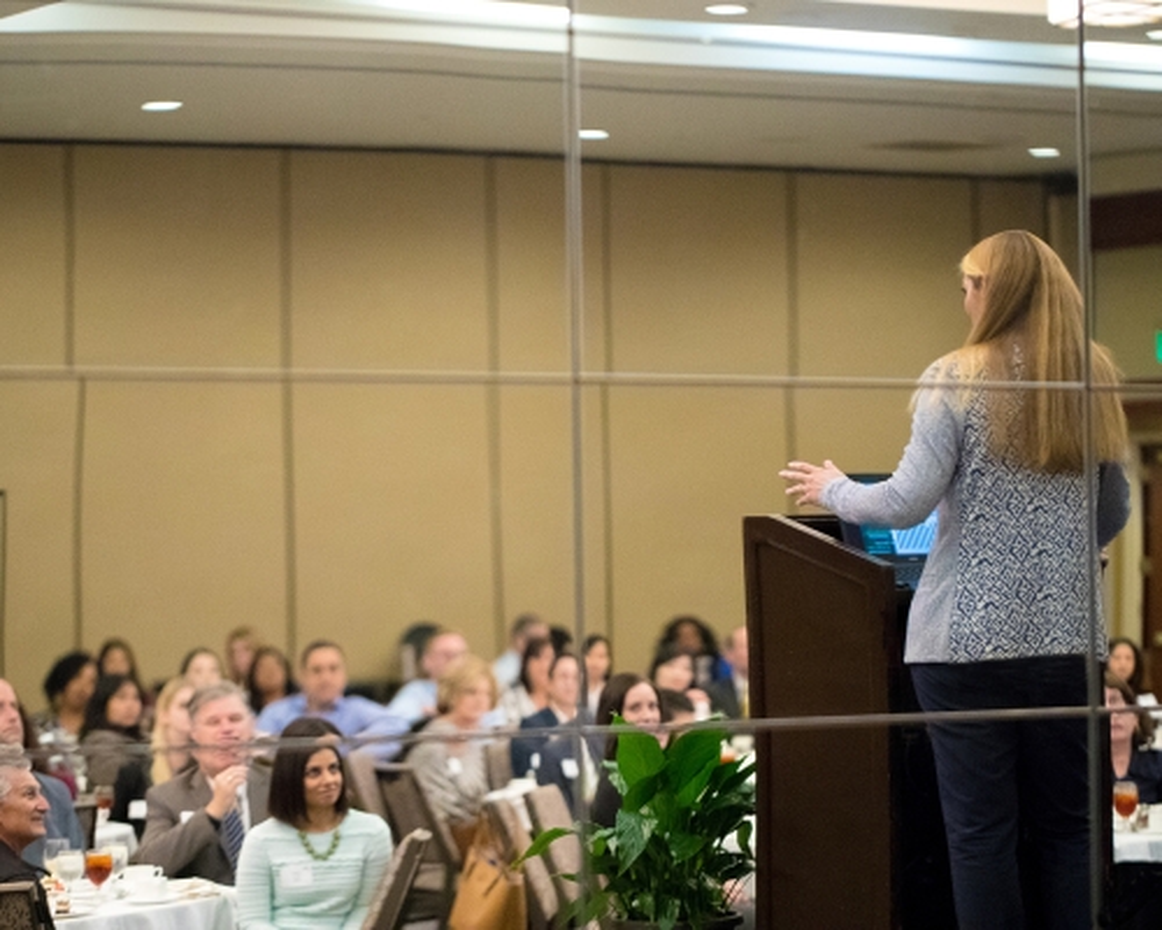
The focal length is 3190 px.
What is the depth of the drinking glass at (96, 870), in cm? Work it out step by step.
Endpoints: (98, 850), (98, 886)
True size ≈ 7.0 cm
Apparent size = 886 - 850 = 36 px
Distance from the camera = focal length * true size / apparent size = 3190 * 7.0 / 36 = 620.3 cm
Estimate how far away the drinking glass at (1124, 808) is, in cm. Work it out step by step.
Endpoints: (1130, 781), (1130, 830)
True size ≈ 10.4 cm
Apparent size = 830 - 781 = 49 px
Distance from the camera = focal length * true size / apparent size = 3190 * 10.4 / 49 = 677.1 cm
